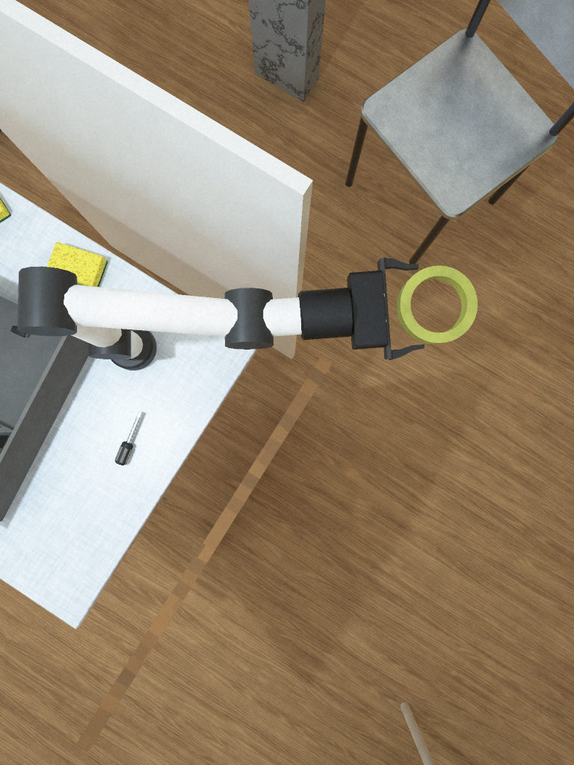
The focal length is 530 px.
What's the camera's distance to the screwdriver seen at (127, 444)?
975 millimeters

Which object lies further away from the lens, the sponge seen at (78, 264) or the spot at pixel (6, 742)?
The spot at pixel (6, 742)

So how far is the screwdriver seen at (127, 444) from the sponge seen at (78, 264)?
352 millimeters

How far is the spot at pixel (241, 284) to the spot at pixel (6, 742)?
1782 millimeters

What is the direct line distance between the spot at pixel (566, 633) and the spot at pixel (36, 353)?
1902 millimeters

